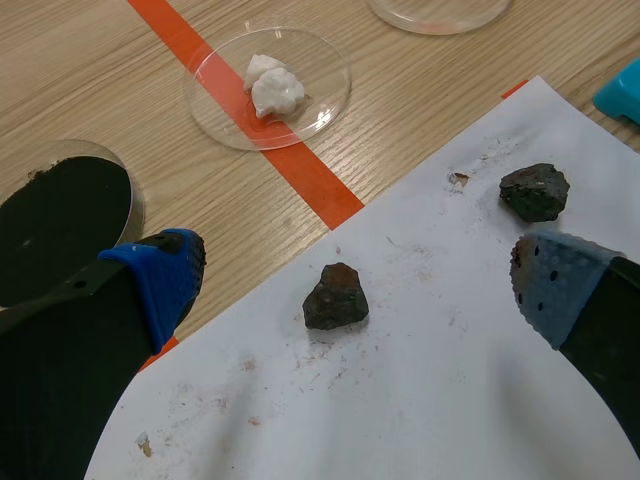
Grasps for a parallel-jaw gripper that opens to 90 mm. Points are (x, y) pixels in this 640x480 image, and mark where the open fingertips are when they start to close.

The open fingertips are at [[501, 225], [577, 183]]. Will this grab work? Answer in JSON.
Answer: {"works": true}

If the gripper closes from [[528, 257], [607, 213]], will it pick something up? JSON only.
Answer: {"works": false, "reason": "slips"}

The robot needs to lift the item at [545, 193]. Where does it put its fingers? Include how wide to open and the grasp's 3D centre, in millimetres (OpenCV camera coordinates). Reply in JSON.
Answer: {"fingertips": [[493, 220], [573, 173]], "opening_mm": 45, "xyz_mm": [93, -22, 173]}

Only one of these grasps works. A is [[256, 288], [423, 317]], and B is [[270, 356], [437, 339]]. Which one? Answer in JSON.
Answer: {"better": "A", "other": "slips"}

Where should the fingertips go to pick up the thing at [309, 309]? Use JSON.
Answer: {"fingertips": [[276, 312], [389, 289]]}

